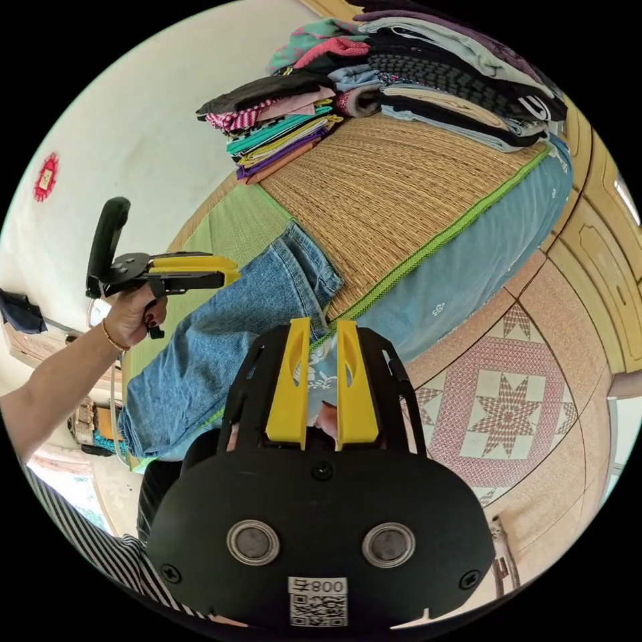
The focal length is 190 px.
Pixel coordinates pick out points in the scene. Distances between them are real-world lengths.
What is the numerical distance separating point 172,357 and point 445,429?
87.4 cm

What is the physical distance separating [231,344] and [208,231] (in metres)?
0.521

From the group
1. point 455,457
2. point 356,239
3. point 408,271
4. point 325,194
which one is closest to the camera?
point 408,271

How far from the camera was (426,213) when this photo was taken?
0.196 m

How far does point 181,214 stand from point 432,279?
1164 mm

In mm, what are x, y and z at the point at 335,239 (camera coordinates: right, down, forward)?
(18, -125, 253)

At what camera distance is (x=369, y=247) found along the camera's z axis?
0.218 meters

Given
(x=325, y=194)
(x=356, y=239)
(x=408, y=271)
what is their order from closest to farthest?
1. (x=408, y=271)
2. (x=356, y=239)
3. (x=325, y=194)

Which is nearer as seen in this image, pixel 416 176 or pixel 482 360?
pixel 416 176

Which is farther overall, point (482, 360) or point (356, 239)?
point (482, 360)

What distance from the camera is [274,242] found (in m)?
0.273

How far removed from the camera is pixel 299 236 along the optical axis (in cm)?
26.8

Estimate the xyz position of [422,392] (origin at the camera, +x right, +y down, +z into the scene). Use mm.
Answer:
(374, 246, 620)

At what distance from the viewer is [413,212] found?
0.669 ft

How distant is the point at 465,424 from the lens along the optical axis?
51.5 centimetres

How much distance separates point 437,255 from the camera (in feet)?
0.591

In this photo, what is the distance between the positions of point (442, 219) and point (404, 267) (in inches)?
3.60

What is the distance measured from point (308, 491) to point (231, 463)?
0.025 m

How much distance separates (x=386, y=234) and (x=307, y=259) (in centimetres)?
11.1

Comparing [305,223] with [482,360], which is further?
[482,360]

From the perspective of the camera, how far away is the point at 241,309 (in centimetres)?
29.5

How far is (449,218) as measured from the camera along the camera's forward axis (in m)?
0.179

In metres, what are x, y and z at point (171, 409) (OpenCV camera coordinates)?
(-0.365, 0.199, 0.338)
